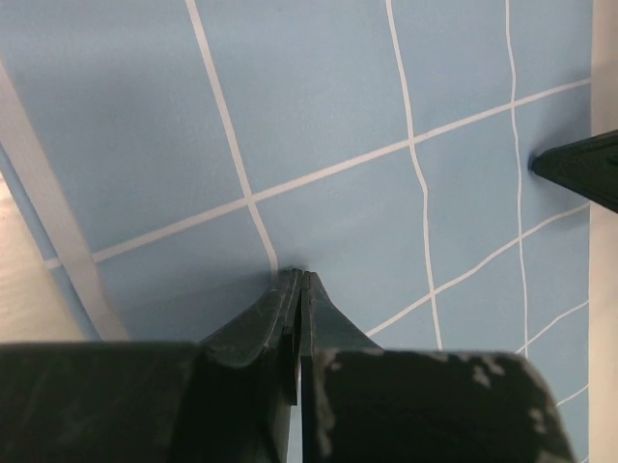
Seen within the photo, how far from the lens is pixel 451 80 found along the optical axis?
0.18 meters

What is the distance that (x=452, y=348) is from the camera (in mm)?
220

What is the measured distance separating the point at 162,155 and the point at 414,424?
0.12m

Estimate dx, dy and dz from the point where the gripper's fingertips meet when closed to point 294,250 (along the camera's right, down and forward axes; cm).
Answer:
(-0.3, -1.0, 0.5)

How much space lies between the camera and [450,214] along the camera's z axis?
0.652 ft

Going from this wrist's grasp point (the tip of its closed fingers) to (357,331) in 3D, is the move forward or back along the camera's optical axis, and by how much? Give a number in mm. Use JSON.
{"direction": "back", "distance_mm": 65}

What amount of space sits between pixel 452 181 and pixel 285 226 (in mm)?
98

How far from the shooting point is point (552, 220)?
252 mm

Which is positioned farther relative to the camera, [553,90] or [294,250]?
[553,90]

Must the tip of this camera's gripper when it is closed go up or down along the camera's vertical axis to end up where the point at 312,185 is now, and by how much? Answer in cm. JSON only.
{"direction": "up", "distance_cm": 3.6}

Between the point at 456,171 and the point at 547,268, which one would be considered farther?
the point at 547,268

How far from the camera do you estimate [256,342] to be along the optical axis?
0.253 feet

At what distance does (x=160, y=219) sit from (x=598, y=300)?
13.72 inches

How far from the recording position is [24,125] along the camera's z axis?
0.10 meters

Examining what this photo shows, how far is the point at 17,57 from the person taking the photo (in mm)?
101

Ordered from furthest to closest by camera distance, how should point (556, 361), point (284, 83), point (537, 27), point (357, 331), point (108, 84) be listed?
point (556, 361)
point (537, 27)
point (284, 83)
point (108, 84)
point (357, 331)

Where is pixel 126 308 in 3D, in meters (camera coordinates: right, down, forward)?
(-0.062, 0.024, 0.126)

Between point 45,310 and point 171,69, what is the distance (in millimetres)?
84

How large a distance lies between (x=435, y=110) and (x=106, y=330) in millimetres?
167

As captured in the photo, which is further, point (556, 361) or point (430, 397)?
point (556, 361)

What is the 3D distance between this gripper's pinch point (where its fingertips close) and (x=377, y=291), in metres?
0.05

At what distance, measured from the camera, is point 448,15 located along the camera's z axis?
0.575ft

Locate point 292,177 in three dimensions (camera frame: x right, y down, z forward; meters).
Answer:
(-0.008, -0.022, 0.149)

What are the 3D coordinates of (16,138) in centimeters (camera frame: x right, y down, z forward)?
(-8.2, -2.7, 10.3)

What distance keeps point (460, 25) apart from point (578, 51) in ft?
0.37

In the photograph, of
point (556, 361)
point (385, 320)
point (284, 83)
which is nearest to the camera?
point (284, 83)

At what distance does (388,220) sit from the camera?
0.18 metres
